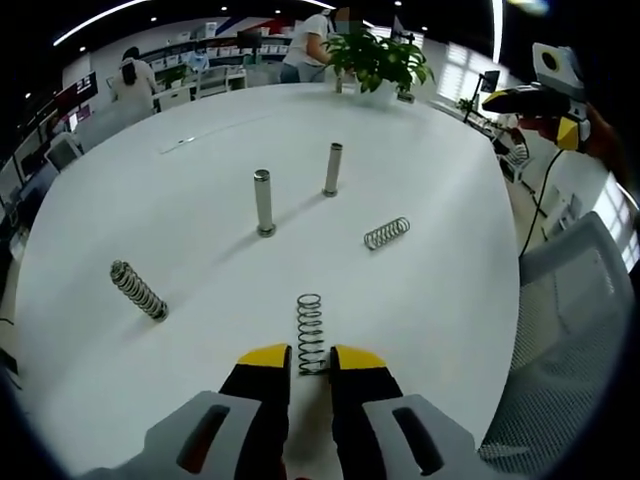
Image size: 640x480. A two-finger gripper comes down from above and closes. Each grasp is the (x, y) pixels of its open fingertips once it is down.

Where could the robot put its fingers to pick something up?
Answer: [[238, 221], [288, 194]]

